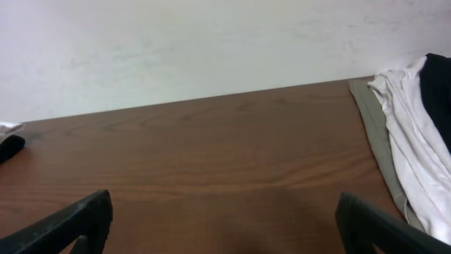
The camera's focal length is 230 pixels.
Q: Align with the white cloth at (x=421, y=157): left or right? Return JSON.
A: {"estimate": "right"}
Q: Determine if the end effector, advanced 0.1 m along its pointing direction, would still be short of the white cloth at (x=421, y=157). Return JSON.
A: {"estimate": true}
